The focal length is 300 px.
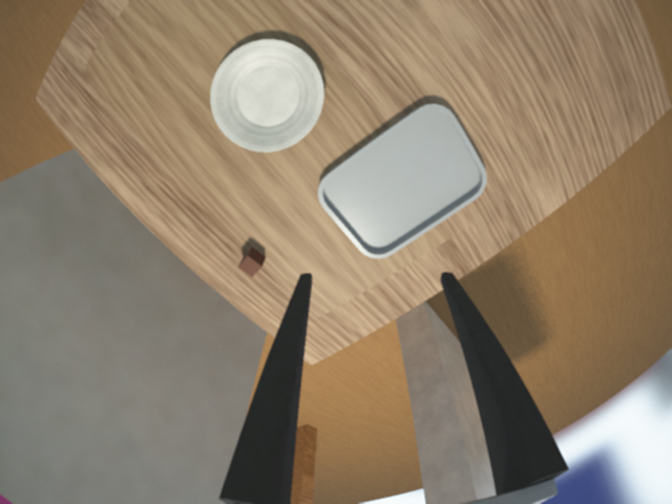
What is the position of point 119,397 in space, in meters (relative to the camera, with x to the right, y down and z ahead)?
(-0.391, 0.262, 0.408)

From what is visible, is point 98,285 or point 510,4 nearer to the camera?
point 510,4

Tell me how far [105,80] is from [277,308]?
0.471 metres

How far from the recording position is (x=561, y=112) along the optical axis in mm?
326

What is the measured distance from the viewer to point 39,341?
0.328 meters

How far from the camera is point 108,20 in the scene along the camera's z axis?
0.263 m

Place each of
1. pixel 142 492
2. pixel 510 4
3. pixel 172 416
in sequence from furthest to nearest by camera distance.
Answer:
pixel 172 416 > pixel 142 492 > pixel 510 4

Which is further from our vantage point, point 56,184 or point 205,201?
point 56,184

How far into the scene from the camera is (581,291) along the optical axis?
1.557m

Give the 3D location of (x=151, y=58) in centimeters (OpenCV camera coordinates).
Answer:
(-25.1, -26.4, 30.3)

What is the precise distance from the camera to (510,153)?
36.6 centimetres

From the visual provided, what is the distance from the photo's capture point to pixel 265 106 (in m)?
0.343

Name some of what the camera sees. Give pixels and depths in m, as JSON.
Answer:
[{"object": "block", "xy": [252, 261], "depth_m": 0.430}, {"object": "tray", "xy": [403, 182], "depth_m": 0.391}, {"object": "plate", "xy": [267, 96], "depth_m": 0.336}]

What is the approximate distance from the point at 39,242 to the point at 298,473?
7.566ft

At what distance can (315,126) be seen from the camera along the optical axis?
36.0 centimetres

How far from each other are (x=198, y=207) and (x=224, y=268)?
0.357 ft

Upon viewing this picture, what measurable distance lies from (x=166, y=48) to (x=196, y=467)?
0.700 meters

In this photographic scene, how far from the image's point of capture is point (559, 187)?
15.12 inches
